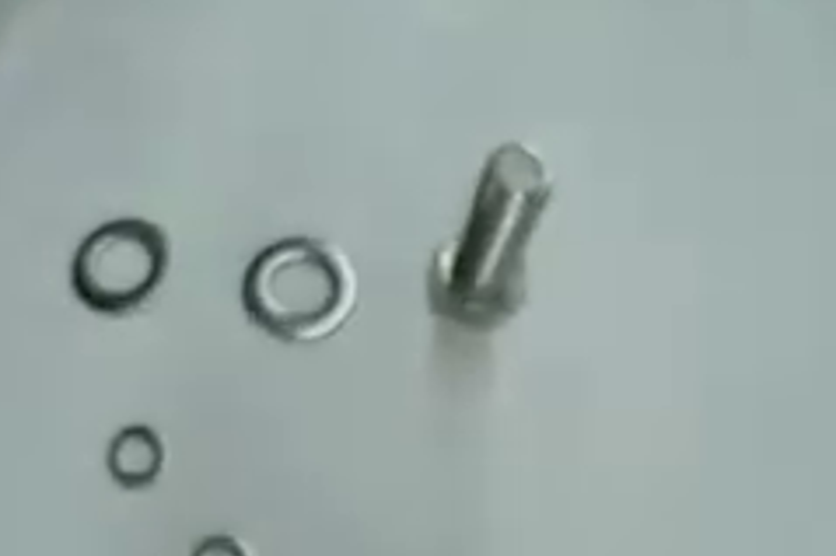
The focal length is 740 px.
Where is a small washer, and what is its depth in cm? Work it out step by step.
Pixel: (274, 316)
Endpoints: (254, 266), (348, 313)
Span in the image = √((348 − 254)² + (313 − 266)²) = 105 px
Real span ≈ 3.5 cm
Distance = focal length × real span / span in the image = 740 × 3.5 / 105 = 24.7 cm
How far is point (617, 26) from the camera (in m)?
0.304
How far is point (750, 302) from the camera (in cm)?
25.9
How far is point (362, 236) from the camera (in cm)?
24.5
